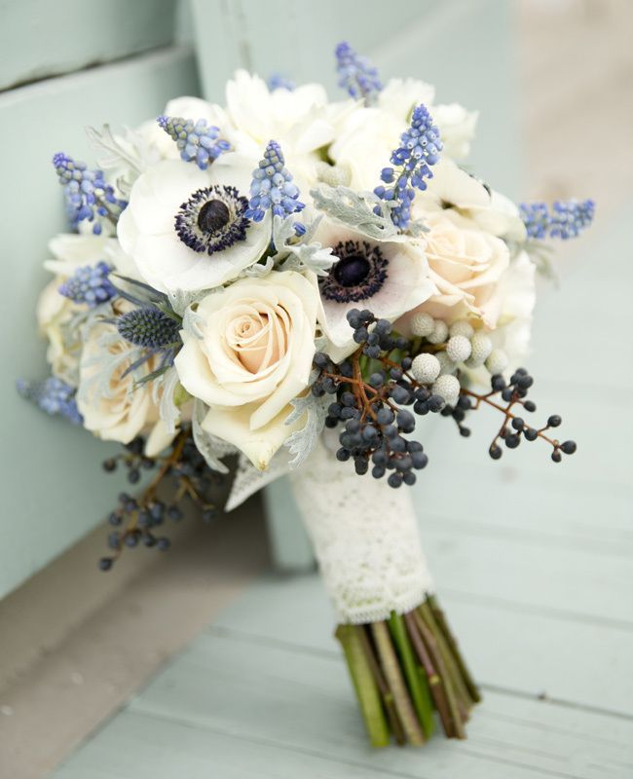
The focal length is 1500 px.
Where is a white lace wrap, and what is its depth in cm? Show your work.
Location: (360, 539)
Edge pixels: (316, 450), (401, 612)
Apparent size = √((401 − 316)² + (612 − 450)²) = 183 px
Physical size ≈ 8.5 cm
Depth = focal length × physical size / apparent size = 1500 × 8.5 / 183 = 69.7 cm
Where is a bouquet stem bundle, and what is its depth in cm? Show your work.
Location: (408, 675)
Edge pixels: (381, 622), (449, 737)
Apparent size = √((449 − 381)² + (737 − 622)²) = 134 px
Physical size ≈ 6.3 cm
Depth = focal length × physical size / apparent size = 1500 × 6.3 / 134 = 70.5 cm
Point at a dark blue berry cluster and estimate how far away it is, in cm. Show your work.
Location: (403, 398)
Edge pixels: (314, 385), (575, 443)
Apparent size = √((575 − 314)² + (443 − 385)²) = 267 px
Physical size ≈ 11.0 cm
Depth = focal length × physical size / apparent size = 1500 × 11.0 / 267 = 61.8 cm
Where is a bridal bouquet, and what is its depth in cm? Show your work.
Location: (301, 335)
Edge pixels: (228, 87), (447, 734)
Apparent size = √((447 − 228)² + (734 − 87)²) = 683 px
Physical size ≈ 29.4 cm
Depth = focal length × physical size / apparent size = 1500 × 29.4 / 683 = 64.6 cm
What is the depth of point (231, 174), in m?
0.636
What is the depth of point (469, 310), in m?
0.641
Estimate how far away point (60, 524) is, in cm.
74.7
